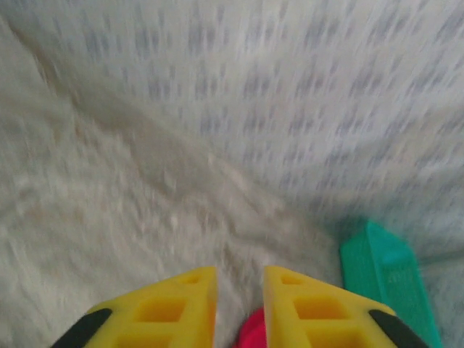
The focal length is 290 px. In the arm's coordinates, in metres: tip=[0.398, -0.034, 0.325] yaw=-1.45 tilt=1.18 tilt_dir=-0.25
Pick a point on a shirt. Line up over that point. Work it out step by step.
Shirt: pixel (252, 332)
Where the gripper would land: (40, 336)
Gap right in the image ≈ 0.285 m
Gap up in the image ≈ 0.021 m
Image right, in the arm's axes = (cos(yaw), sin(yaw)) = (cos(-1.45), sin(-1.45)) = (0.121, -0.993)
Image up, in the arm's axes = (-sin(yaw), cos(yaw)) = (0.993, 0.121)
Move = gap right × image right + gap up × image up = 0.285 × (0.121, -0.993) + 0.021 × (0.993, 0.121) = (0.055, -0.280) m
Goal = tip + move = (0.398, -0.034) + (0.055, -0.280) = (0.453, -0.314) m
Length of the move = √(0.055² + (-0.280)²) = 0.285 m
Already lined up (within 0.02 m)? 0.285 ≥ 0.02, so no
